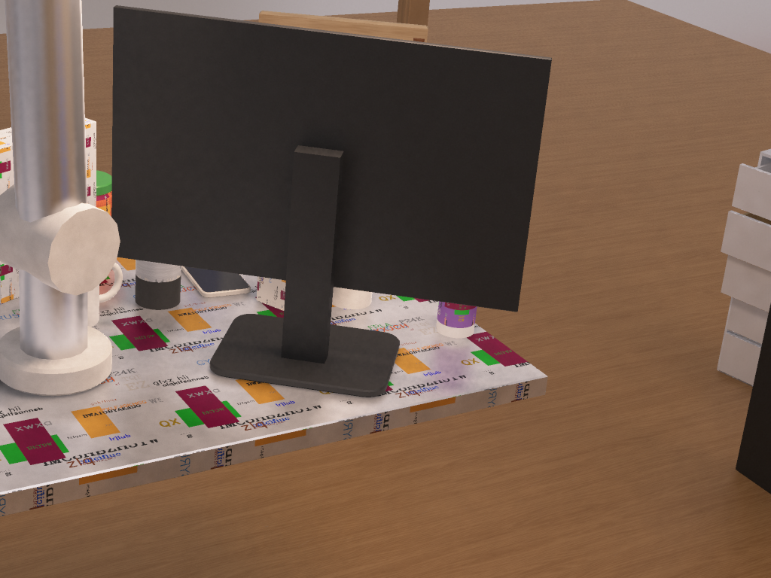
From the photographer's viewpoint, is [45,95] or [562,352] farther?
[562,352]

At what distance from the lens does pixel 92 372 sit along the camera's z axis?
1.704 metres

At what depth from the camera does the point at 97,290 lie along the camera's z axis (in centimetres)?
185.8

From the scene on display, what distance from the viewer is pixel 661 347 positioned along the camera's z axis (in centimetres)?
402.2

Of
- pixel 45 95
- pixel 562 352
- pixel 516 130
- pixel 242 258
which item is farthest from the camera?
pixel 562 352

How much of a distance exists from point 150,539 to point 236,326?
1.224 m

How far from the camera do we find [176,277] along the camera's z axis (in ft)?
6.311

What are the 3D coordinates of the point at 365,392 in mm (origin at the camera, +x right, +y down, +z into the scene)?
(-24, 124, 1750)

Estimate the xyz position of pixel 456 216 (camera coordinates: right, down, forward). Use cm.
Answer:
(8.5, -8.6, 173.1)

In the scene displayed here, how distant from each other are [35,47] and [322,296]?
45.6 centimetres

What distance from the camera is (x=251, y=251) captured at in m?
1.787

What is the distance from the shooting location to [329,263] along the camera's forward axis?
5.739 feet

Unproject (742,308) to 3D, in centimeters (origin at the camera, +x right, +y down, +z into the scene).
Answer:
(93.3, 5.2, 380.1)

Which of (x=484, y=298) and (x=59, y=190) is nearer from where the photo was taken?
(x=59, y=190)

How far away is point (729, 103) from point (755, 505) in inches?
132.95

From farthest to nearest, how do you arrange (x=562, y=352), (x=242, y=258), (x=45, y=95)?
(x=562, y=352) → (x=242, y=258) → (x=45, y=95)

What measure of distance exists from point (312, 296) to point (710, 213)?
11.495ft

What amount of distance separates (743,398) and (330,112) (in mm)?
2356

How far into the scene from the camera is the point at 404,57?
1663mm

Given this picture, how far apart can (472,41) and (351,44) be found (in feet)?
17.696

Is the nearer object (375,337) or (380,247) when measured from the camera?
(380,247)

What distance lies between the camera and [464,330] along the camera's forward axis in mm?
1924

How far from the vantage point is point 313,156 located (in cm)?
169.8
